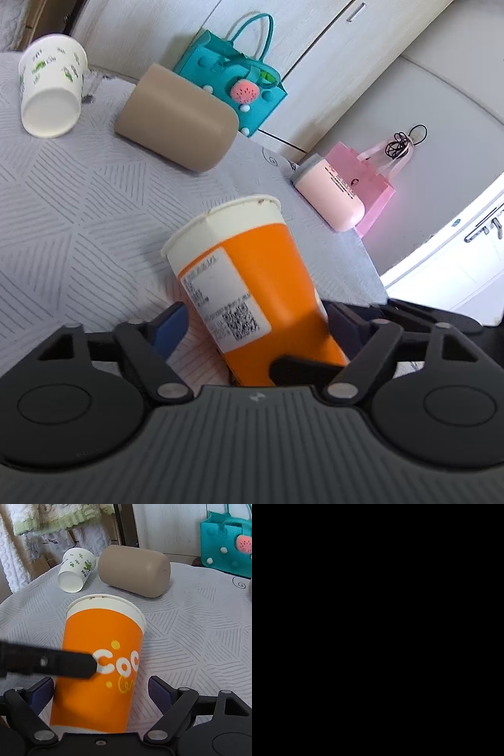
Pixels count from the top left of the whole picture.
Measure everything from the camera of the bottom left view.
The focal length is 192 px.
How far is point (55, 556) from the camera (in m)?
1.390
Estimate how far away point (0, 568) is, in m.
1.279
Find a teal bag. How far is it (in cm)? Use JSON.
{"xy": [237, 547], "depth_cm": 47.1}
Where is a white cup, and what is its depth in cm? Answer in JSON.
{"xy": [76, 572], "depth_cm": 32.6}
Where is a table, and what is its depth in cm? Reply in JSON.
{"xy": [214, 652], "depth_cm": 19.7}
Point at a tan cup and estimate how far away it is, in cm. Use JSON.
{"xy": [134, 574], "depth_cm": 27.0}
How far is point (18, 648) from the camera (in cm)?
9.0
